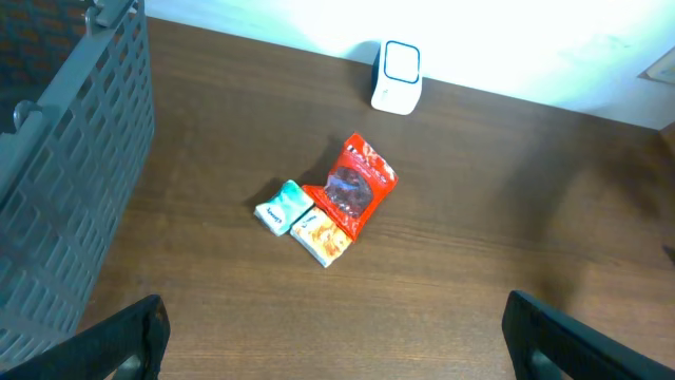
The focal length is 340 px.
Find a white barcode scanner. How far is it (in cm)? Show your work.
Location: (397, 75)
Opposite edges: (395, 113), (398, 41)
Size in the image = √((398 − 395)² + (113 − 41)²) = 72 px
Actual size ≈ 13.8 cm
Distance from the camera = focal length × actual size ÷ size in the image = 340 × 13.8 ÷ 72 = 65.2 cm
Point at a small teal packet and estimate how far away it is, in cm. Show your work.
Location: (282, 210)
Opposite edges: (266, 225), (301, 190)
Size in the image = √((301 − 266)² + (225 − 190)²) = 49 px
Actual size ≈ 7.3 cm
Distance from the camera = focal length × actual size ÷ size in the image = 340 × 7.3 ÷ 49 = 50.7 cm
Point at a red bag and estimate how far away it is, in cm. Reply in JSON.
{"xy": [362, 177], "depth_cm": 54.5}
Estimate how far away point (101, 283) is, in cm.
41.0
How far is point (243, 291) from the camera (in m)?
0.449
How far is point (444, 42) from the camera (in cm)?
71.9
